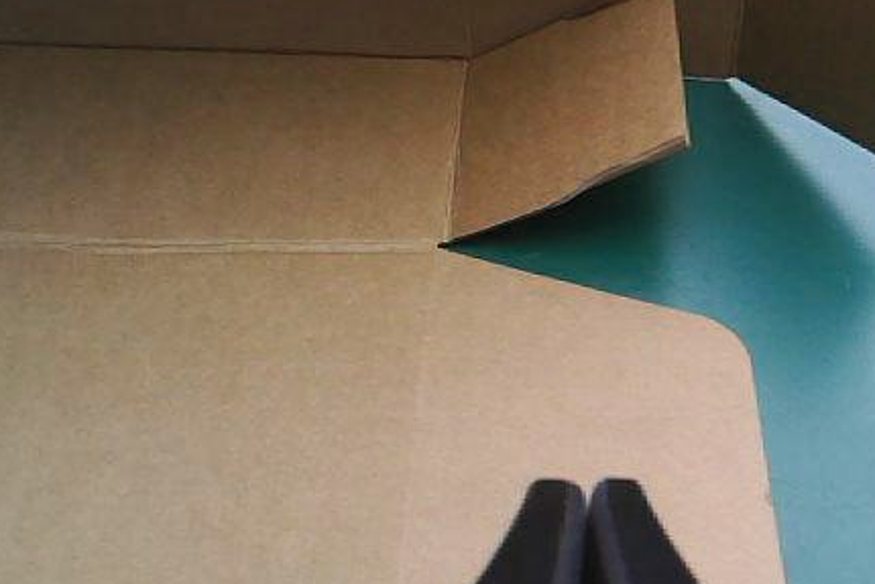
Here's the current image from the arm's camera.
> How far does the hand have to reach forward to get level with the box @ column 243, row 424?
14.4 cm forward.
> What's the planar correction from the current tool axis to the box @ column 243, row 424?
You'd move 9.3 cm to the left and 6.1 cm down.
